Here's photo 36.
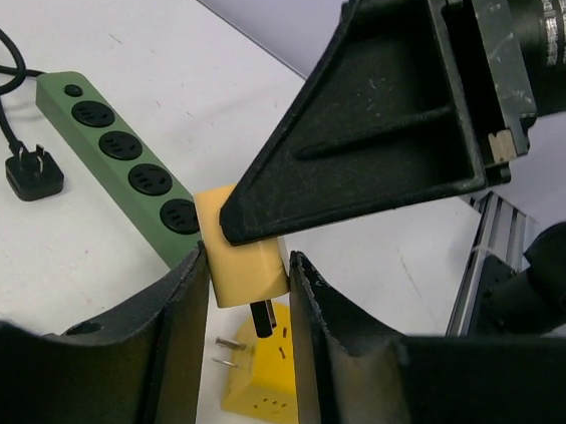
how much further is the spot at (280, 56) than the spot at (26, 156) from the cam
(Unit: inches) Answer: 17.7
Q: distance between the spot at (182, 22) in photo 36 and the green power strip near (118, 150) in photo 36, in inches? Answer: 14.9
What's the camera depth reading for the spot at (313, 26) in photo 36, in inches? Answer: 27.3
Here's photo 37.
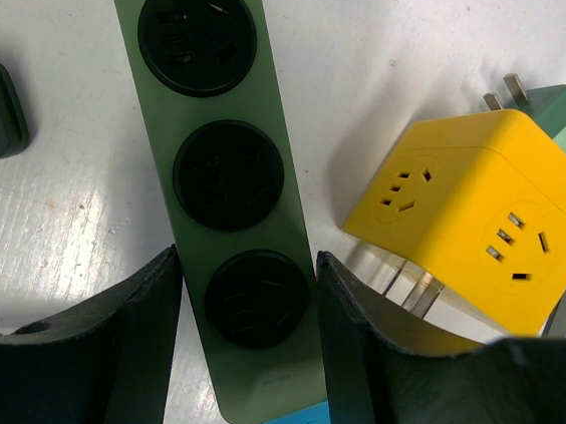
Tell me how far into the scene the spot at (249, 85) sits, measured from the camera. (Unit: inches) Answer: 5.0
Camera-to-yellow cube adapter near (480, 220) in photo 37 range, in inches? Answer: 4.9
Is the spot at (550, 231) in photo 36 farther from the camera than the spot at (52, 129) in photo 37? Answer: Yes.
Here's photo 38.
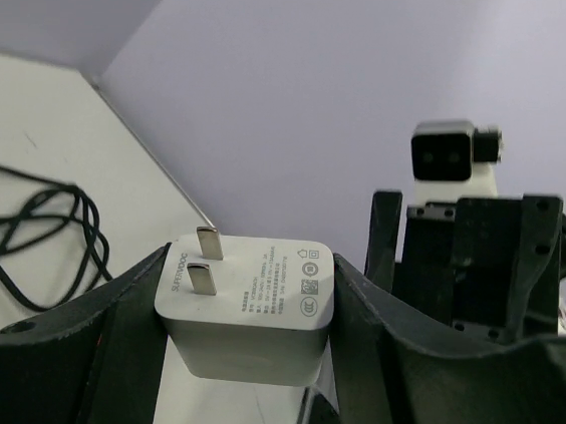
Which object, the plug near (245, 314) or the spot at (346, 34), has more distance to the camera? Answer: spot at (346, 34)
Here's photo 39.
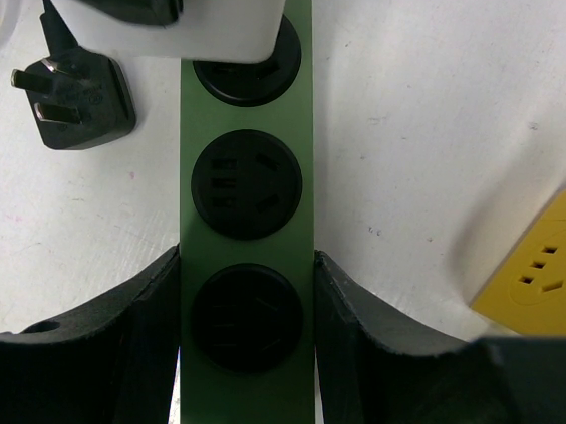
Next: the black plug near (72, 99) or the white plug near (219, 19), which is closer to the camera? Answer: white plug
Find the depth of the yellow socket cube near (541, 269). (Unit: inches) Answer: 5.1
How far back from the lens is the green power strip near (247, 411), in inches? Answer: 5.2
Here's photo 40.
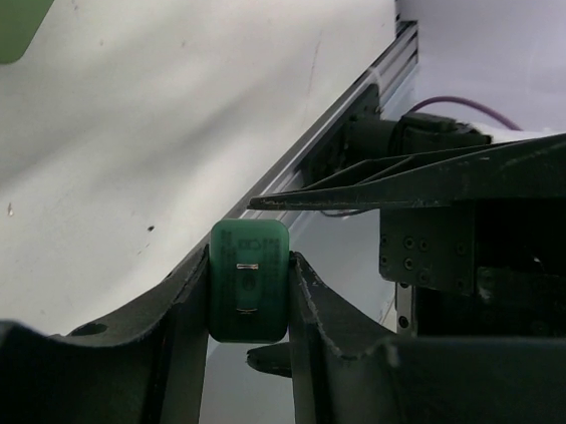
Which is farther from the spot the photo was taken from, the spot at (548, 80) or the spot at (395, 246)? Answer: spot at (548, 80)
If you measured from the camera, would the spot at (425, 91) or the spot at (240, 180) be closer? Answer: spot at (240, 180)
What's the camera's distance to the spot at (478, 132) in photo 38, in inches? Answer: 11.0
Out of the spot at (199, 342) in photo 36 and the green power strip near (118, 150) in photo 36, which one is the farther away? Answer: green power strip near (118, 150) in photo 36
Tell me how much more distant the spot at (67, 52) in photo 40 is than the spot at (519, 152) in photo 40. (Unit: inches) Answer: 2.5
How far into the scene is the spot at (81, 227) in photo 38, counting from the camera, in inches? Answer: 18.7
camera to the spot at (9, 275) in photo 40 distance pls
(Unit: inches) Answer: 7.6
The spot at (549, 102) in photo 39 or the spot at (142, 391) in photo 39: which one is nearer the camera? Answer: spot at (142, 391) in photo 39
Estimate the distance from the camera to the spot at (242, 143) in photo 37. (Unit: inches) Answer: 5.0
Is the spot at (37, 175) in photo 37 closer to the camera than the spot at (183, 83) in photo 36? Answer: Yes.
